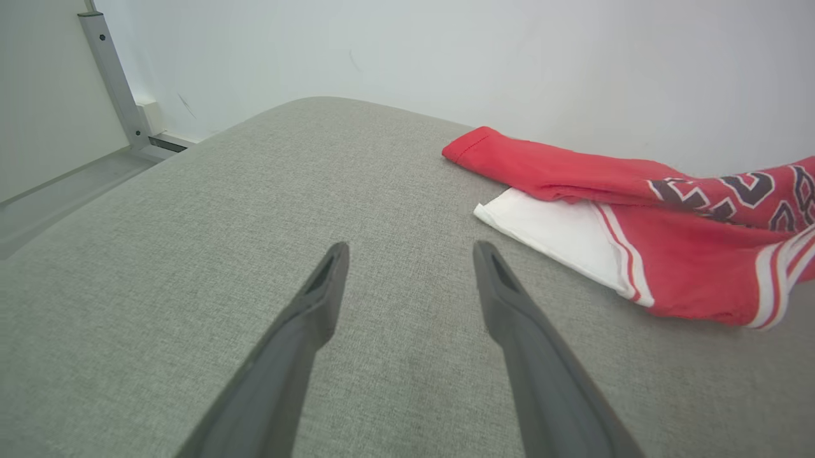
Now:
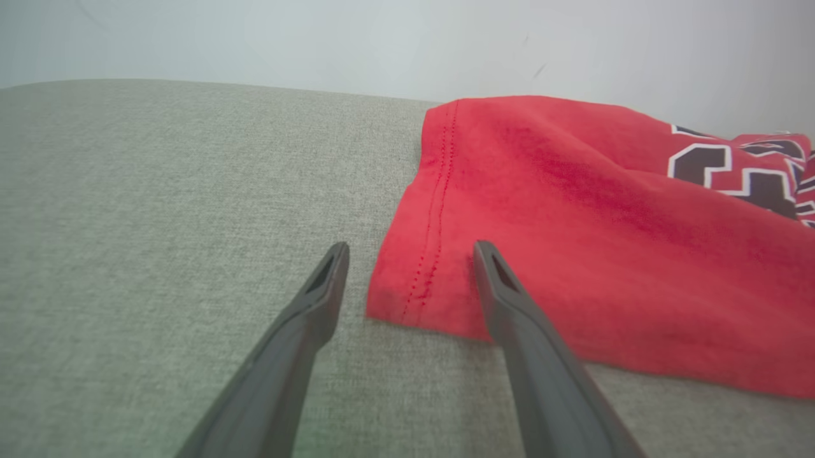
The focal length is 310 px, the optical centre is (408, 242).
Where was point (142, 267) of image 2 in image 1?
[468, 190]
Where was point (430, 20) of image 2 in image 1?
[574, 97]
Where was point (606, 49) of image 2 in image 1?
[708, 136]
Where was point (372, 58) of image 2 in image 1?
[524, 115]
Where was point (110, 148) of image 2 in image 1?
[423, 142]
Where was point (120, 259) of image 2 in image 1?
[458, 185]
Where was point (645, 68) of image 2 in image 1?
[740, 155]
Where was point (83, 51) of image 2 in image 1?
[338, 80]
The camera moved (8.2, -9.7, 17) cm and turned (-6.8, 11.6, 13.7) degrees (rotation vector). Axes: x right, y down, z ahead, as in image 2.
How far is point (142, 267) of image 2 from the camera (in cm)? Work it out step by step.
Same point in image 1: (468, 190)
Lens distortion: too large to triangulate
Depth by eye ≈ 11.4 cm
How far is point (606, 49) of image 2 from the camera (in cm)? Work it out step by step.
Same point in image 1: (708, 136)
Lens distortion: too large to triangulate
Depth by eye ≈ 41.6 cm
